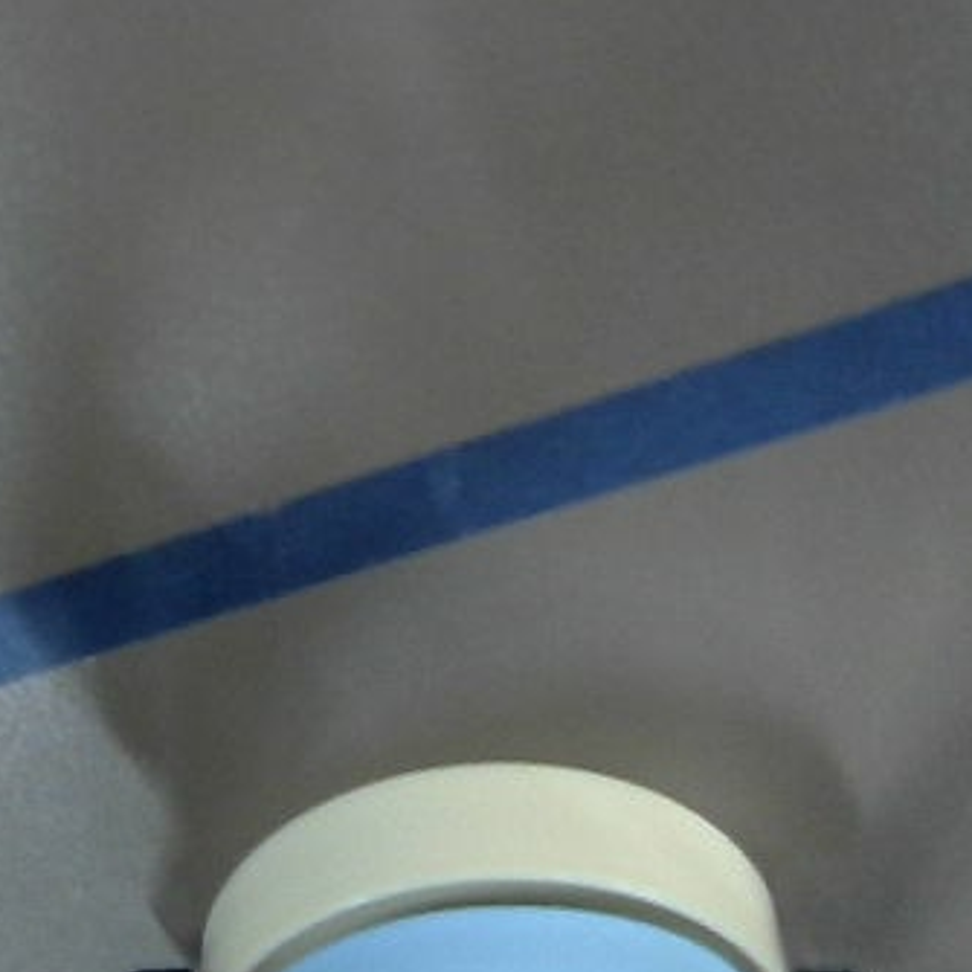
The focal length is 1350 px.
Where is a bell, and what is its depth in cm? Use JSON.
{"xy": [488, 898], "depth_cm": 12.9}
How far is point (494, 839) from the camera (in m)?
0.13
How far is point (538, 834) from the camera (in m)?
0.14
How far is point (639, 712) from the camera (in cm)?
14.7
